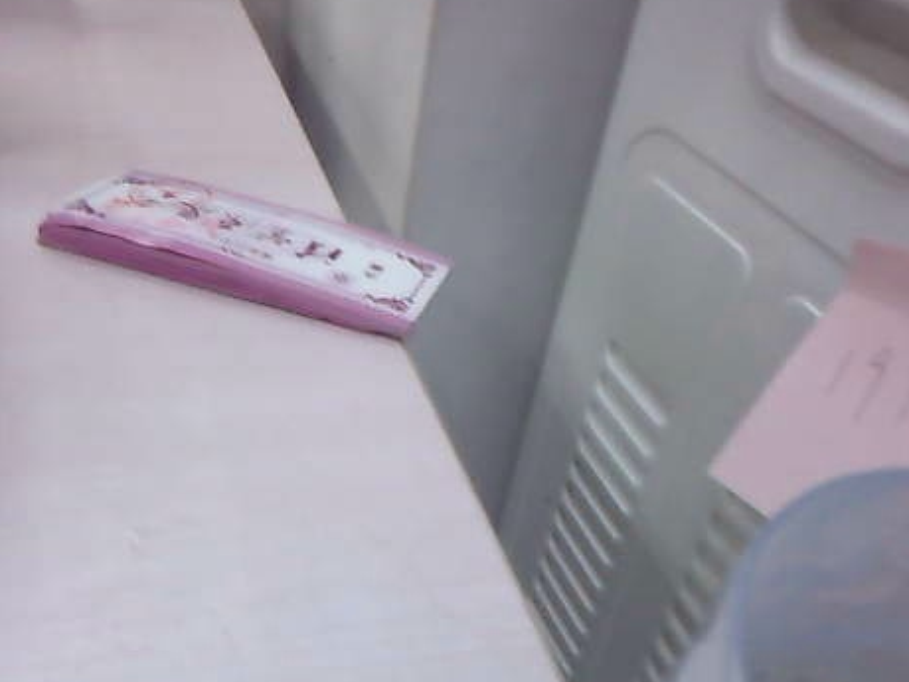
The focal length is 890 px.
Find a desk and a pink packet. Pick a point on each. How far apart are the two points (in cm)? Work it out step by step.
Desk: at (105, 566), depth ≈ 19.9 cm
Pink packet: at (246, 248), depth ≈ 30.6 cm
Gap across the image ≈ 9.5 cm
Depth gap = 30.6 − 19.9 = 10.7 cm
Straight-line distance = √(gap across the image² + depth gap²) = √(9.5² + 10.7²) = 14.3 cm
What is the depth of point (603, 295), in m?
0.364
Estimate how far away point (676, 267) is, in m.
0.318
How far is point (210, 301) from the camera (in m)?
0.294
